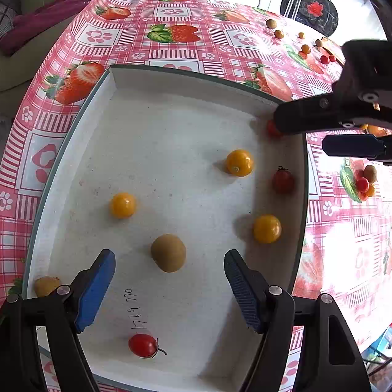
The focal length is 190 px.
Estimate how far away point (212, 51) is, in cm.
21.0
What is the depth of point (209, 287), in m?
0.146
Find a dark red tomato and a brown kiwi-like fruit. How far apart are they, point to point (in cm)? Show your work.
Dark red tomato: at (283, 182), depth ~ 15.0 cm
Brown kiwi-like fruit: at (167, 253), depth ~ 13.8 cm
Offset in the image plane ~ 11.9 cm
Depth offset = 15.0 - 13.8 = 1.2 cm
Total distance = sqrt(offset in the image plane**2 + depth offset**2) = sqrt(11.9**2 + 1.2**2) = 12.0 cm
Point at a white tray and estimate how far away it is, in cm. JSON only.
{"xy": [155, 78], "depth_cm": 16.9}
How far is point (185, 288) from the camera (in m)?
0.146
